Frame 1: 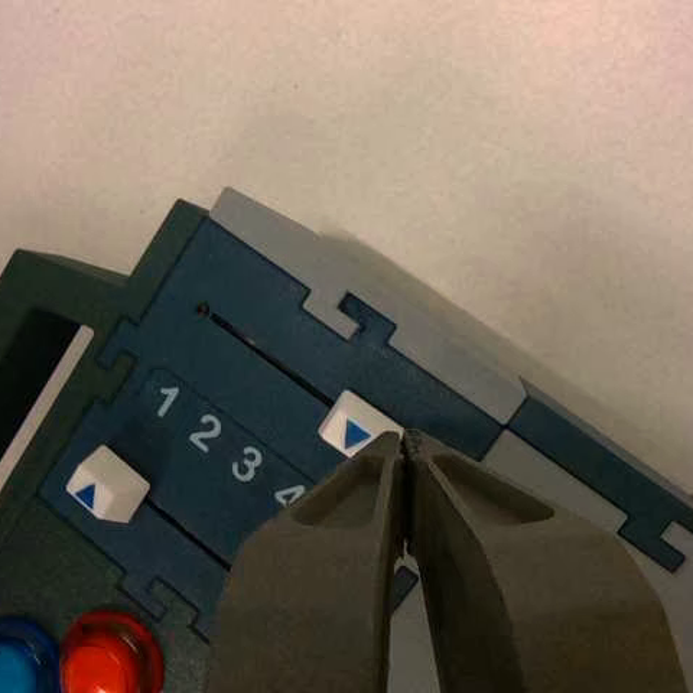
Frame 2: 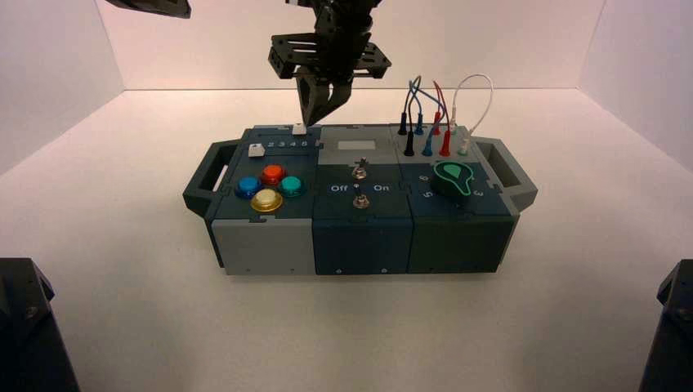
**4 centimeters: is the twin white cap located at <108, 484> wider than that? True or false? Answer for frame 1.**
False

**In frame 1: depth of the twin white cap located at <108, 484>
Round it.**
That's 17 centimeters.

